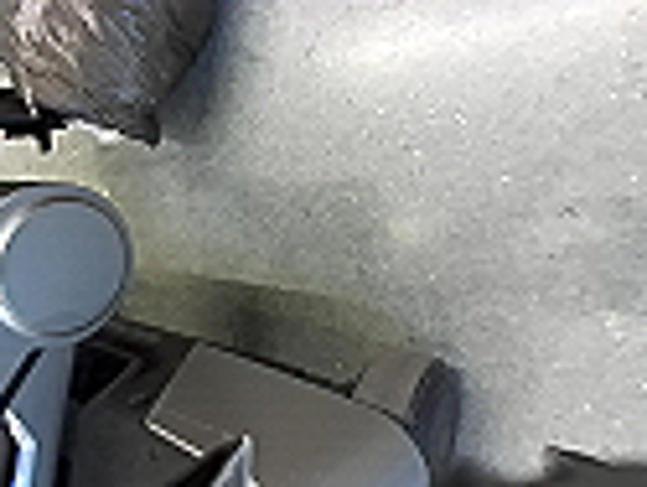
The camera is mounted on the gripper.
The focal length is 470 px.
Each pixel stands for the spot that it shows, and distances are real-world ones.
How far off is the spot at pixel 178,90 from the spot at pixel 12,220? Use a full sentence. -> The spot at pixel 12,220 and the spot at pixel 178,90 sit about 40.2 cm from each other.
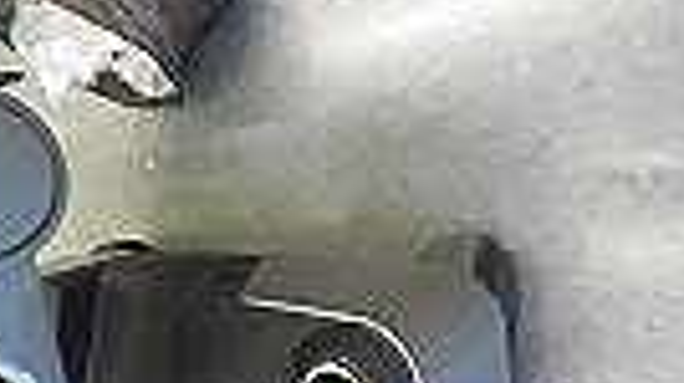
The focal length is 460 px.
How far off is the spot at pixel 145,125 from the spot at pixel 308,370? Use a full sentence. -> The spot at pixel 308,370 and the spot at pixel 145,125 sit about 66.3 cm from each other.
